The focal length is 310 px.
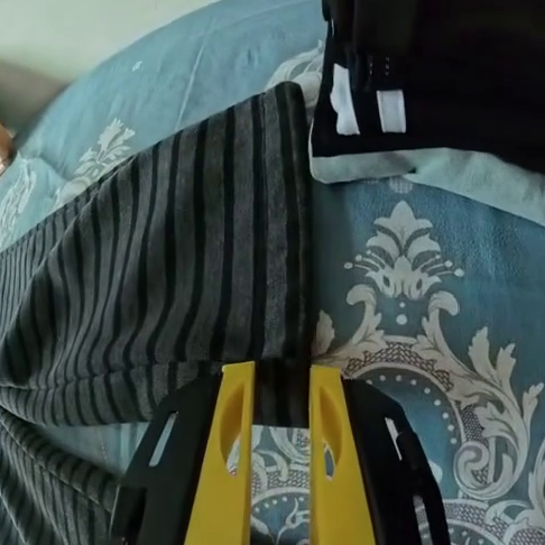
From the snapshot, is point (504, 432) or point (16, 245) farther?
point (16, 245)

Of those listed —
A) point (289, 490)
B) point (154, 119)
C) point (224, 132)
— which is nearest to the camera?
point (289, 490)

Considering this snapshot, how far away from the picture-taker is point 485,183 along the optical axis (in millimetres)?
155

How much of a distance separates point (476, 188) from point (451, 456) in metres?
0.148

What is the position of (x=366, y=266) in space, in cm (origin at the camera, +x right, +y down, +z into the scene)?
(5.5, -0.5, 18.4)

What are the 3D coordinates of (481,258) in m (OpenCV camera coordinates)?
(0.117, -0.015, 0.159)

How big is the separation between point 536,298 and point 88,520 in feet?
1.215

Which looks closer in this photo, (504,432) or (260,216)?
(504,432)

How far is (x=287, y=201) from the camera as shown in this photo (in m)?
0.215

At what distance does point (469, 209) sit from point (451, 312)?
66mm

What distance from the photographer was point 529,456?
0.108 metres

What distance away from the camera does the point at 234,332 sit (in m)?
0.199

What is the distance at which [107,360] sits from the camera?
230 millimetres

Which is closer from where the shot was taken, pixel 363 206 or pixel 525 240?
pixel 525 240

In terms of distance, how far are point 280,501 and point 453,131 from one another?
224 mm

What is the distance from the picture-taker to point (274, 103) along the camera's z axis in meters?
0.249

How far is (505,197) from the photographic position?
15.2 centimetres

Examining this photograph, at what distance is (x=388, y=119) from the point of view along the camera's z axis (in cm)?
14.4

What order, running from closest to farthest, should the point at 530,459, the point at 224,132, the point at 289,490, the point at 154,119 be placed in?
the point at 530,459 → the point at 289,490 → the point at 224,132 → the point at 154,119

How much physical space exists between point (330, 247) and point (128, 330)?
0.164m

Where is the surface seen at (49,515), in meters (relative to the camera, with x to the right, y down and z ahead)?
(-0.243, 0.227, 0.210)

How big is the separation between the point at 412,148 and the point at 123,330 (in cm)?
23.4

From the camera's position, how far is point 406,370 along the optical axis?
0.152 meters
